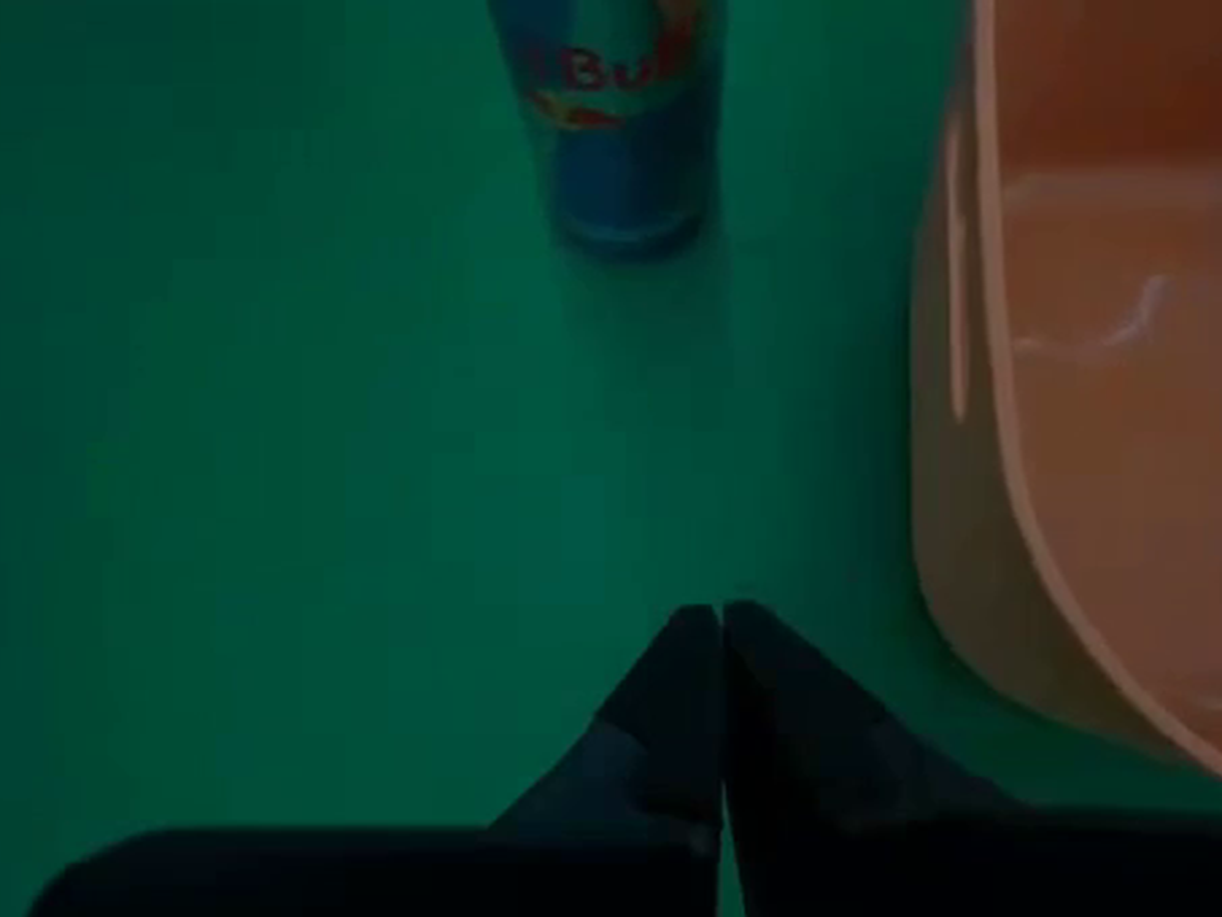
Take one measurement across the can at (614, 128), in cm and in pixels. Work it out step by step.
True size: about 4.6 cm
Endpoints: (530, 128), (716, 128)
Size in pixels = 716 - 530 = 186 px
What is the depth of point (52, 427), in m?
0.265
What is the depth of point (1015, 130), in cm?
23.9
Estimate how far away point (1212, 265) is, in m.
0.245
